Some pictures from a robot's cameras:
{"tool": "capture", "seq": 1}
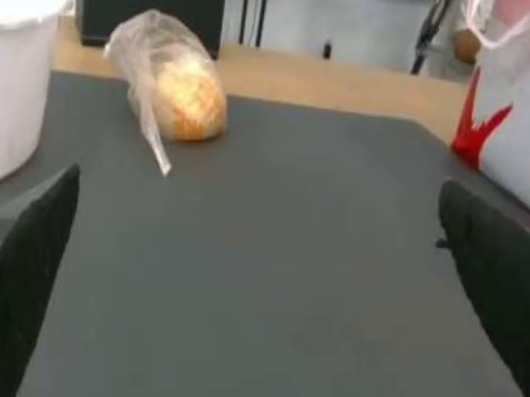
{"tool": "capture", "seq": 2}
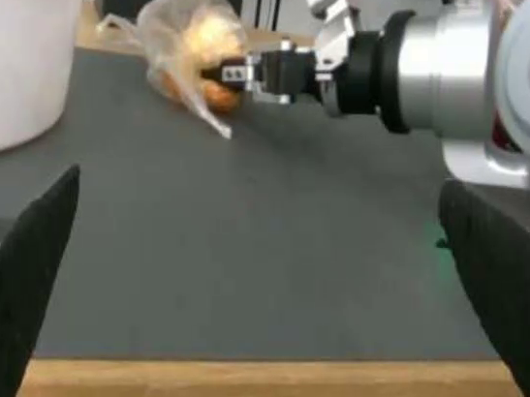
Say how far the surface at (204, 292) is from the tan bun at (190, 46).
0.222 meters
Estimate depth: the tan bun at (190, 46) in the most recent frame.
0.406 meters
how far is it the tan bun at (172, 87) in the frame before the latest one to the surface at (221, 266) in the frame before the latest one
0.162 meters
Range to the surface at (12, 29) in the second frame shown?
0.254 meters
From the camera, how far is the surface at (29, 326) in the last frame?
0.099 meters
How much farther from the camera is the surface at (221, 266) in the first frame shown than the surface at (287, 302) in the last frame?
0.050 meters
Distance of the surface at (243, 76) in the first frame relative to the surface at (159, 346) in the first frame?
0.480 meters
